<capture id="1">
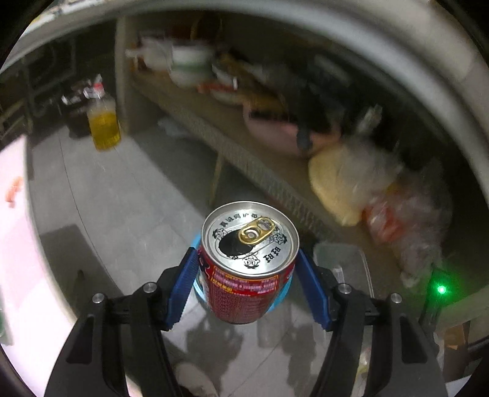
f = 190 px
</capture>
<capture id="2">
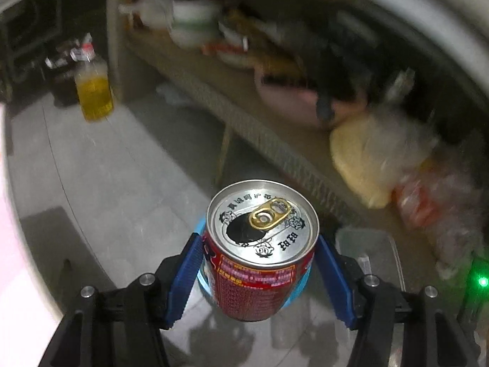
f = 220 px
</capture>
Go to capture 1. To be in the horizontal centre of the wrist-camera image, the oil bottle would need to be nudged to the right.
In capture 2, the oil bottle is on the left.
